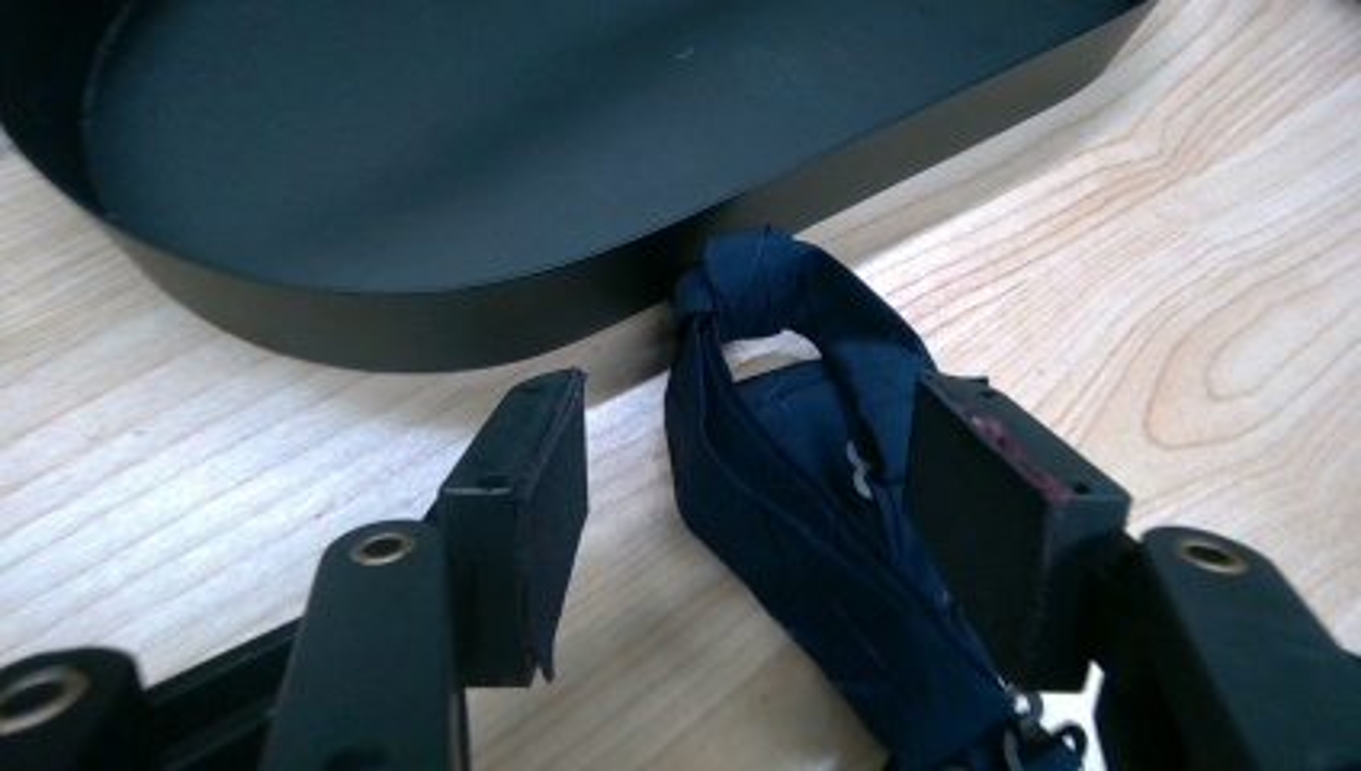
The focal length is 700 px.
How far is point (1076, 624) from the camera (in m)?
0.071
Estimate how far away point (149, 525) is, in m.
0.119
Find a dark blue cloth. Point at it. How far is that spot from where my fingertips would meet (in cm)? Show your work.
Where the fingertips would meet: at (740, 432), depth ≈ 11.4 cm
Dark blue cloth: at (868, 595), depth ≈ 9.2 cm
Forward = object depth - fingertip depth = 9.2 - 11.4 = -2.2 cm
Right of the fingertips ≈ 1.5 cm
Down from the fingertips ≈ 2.0 cm
Total distance = √(forward² + right² + down²) = √((-2.2)² + 1.5² + 2.0²) = 3.3 cm
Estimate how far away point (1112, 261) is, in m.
0.168
